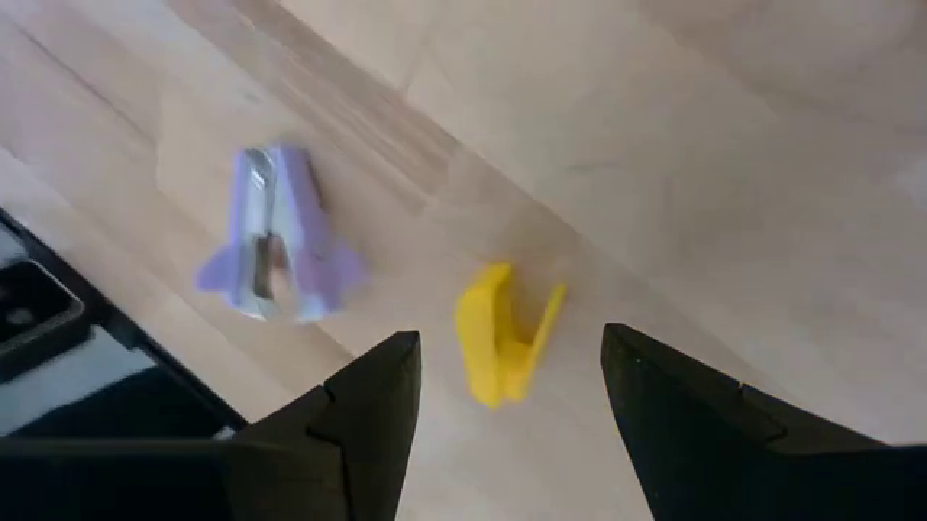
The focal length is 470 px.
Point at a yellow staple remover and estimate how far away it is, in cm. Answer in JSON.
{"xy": [498, 336], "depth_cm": 12.5}
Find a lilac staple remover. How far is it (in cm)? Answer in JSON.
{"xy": [277, 232], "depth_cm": 14.1}
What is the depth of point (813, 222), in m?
0.098
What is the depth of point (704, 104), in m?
0.097
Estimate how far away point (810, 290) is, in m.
0.104
